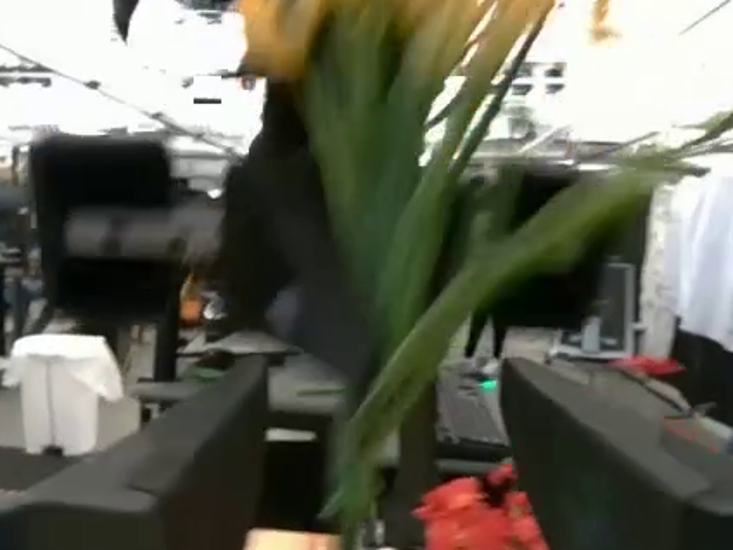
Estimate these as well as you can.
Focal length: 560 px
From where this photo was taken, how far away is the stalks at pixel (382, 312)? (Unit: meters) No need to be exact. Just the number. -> 0.12
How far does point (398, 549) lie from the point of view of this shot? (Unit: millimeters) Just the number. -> 632
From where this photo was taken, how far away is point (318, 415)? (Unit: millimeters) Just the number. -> 962
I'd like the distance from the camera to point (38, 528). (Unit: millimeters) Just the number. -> 36
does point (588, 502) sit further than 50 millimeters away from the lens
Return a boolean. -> True
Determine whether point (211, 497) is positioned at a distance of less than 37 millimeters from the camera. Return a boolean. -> False
